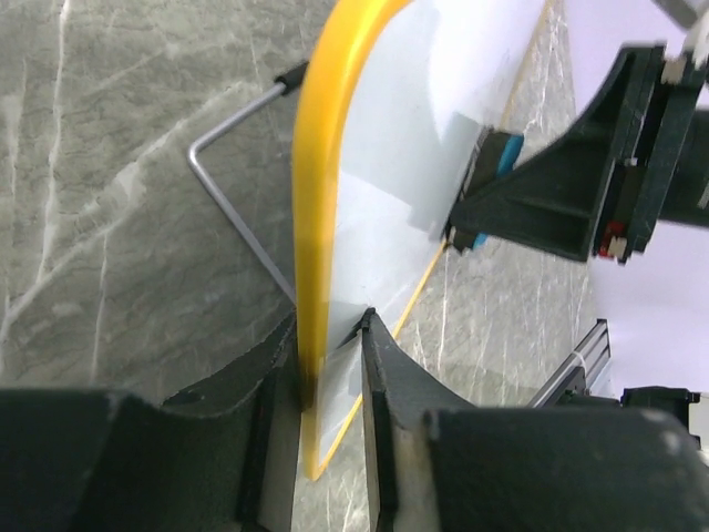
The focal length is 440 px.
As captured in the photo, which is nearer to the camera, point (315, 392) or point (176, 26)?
point (315, 392)

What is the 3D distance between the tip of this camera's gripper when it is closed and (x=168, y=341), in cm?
8.5

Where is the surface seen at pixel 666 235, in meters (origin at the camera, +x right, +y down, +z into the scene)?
(0.491, -0.052, 0.671)

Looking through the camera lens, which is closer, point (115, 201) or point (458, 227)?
point (115, 201)

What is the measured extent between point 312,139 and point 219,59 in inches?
6.81

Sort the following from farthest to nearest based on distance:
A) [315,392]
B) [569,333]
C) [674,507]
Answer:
[569,333] → [315,392] → [674,507]

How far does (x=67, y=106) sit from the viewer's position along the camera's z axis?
6.41 inches

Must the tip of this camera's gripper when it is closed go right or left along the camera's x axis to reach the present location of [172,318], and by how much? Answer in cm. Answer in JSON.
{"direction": "left", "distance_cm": 7.3}

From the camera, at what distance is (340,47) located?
0.228 feet

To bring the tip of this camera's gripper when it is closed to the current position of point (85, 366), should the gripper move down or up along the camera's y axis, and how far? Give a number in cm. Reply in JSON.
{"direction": "down", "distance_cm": 2.0}

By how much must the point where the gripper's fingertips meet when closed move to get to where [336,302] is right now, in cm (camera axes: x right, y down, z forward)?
(0.2, -0.9, -3.8)

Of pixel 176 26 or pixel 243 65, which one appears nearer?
pixel 176 26

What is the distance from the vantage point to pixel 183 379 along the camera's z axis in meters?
0.192

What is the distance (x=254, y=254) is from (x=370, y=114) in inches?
5.84

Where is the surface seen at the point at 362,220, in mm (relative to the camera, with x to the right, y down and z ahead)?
(2, -12, 106)

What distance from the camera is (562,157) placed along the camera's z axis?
0.220m

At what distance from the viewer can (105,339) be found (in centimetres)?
17.0

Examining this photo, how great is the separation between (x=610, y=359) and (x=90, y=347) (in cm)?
84.3

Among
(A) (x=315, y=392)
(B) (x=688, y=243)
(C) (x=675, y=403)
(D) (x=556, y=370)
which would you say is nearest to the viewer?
(A) (x=315, y=392)

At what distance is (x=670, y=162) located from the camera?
0.189 meters

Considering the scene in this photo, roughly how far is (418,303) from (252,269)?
151 mm

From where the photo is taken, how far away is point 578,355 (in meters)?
0.633

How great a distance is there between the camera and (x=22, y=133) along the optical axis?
153mm

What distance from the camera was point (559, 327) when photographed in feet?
1.910

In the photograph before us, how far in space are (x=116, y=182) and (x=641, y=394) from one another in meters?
0.541

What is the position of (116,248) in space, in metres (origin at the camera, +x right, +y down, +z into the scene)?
(-0.096, -0.008, 0.174)

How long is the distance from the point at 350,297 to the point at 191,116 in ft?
0.440
